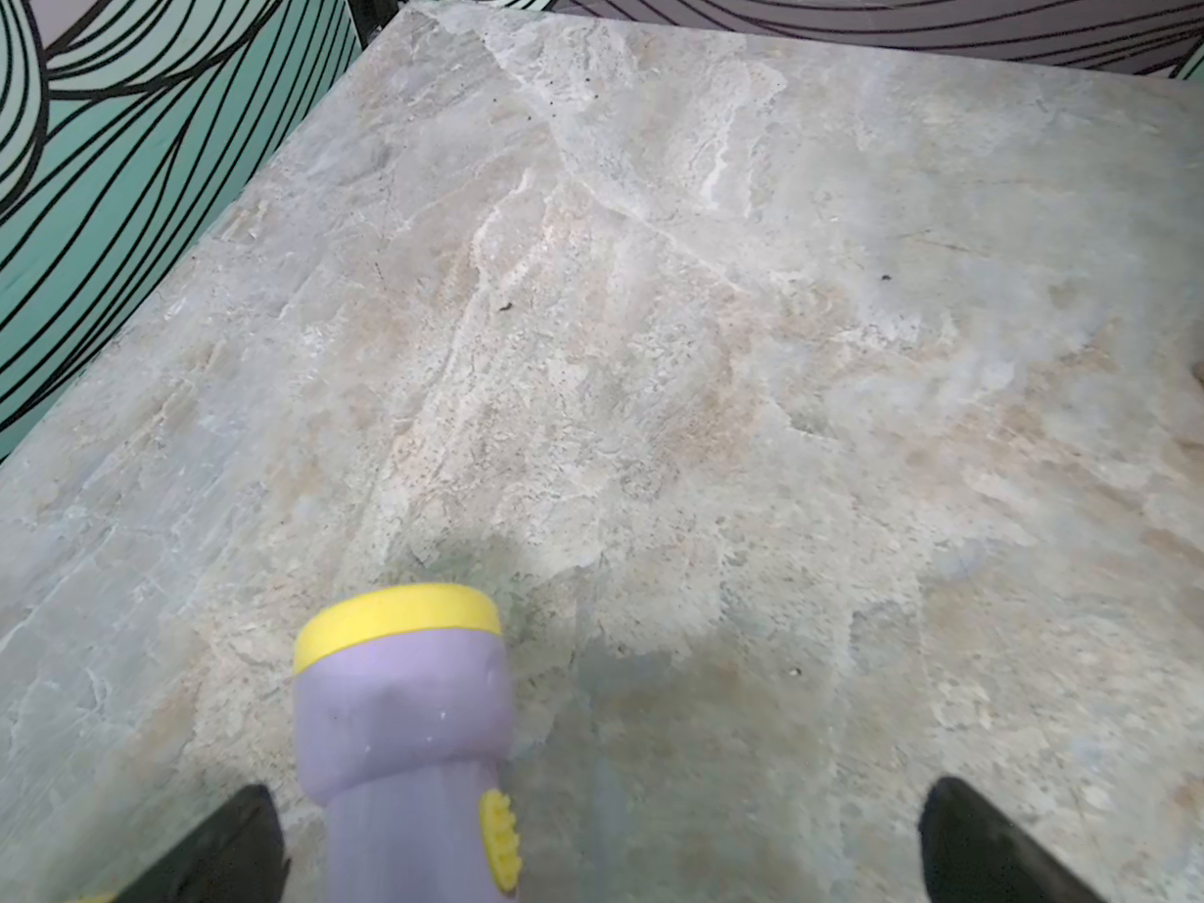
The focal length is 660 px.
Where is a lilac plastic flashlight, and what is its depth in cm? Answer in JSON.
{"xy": [404, 678], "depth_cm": 13.0}
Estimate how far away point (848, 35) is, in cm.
36.5
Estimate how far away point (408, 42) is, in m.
0.356
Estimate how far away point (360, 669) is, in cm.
13.1
